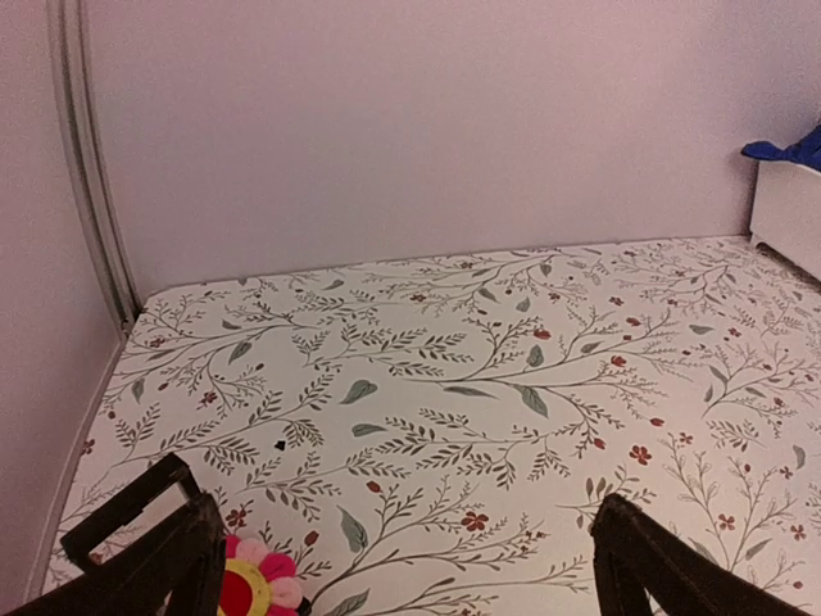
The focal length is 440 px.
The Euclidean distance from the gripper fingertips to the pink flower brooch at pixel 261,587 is 12.7 centimeters.
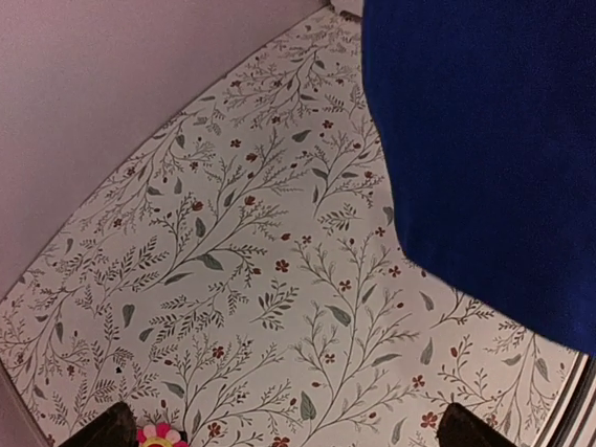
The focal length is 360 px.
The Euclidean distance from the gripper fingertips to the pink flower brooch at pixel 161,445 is 31.9 centimeters.
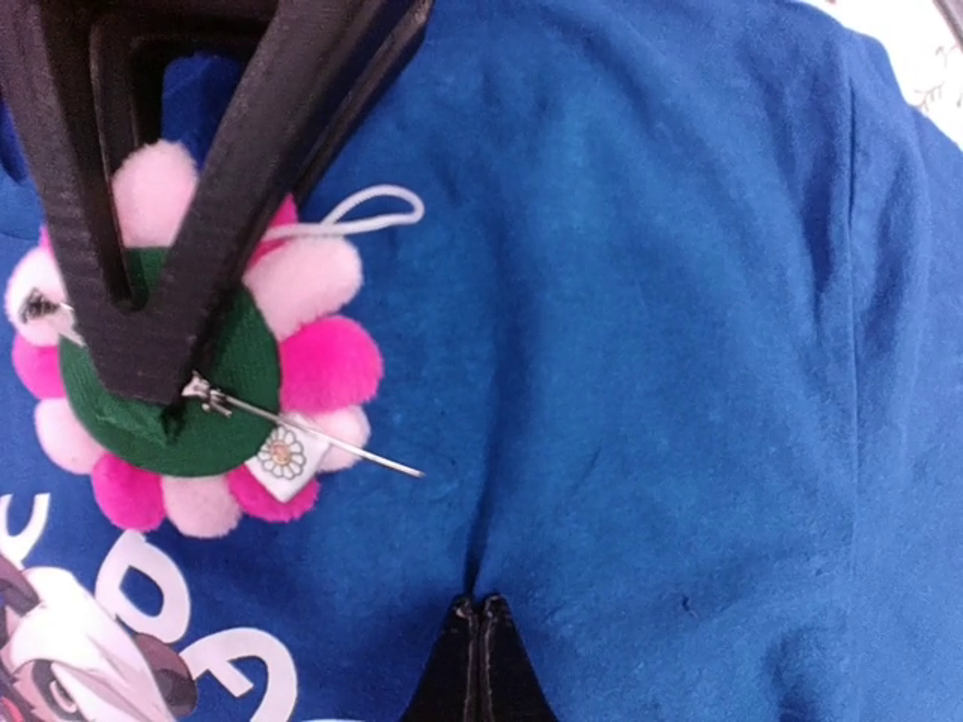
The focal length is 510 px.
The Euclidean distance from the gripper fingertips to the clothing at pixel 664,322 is 6.9 centimeters.
